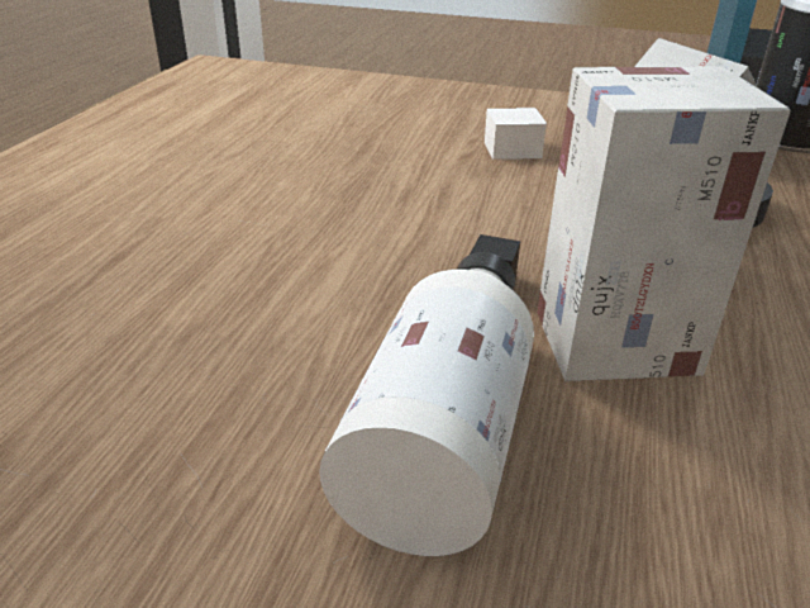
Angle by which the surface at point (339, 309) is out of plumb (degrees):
90 degrees
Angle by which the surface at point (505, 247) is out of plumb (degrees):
90 degrees
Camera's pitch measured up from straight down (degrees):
56 degrees
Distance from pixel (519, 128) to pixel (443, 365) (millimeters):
342 millimeters
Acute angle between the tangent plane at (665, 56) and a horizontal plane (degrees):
46 degrees
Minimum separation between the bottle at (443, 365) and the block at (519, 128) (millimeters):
225 millimeters
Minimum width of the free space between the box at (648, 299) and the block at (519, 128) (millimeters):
211 millimeters
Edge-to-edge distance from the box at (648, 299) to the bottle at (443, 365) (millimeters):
18 millimeters
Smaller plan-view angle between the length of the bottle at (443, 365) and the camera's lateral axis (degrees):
74 degrees
